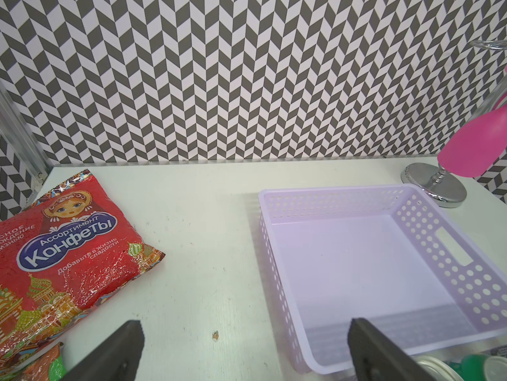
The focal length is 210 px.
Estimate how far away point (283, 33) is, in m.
0.428
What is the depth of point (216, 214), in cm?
44.8
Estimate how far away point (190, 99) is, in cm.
47.3
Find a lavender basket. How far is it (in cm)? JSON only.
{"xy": [369, 253], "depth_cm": 42.2}
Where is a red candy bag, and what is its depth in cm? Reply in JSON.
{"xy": [46, 263], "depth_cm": 30.7}
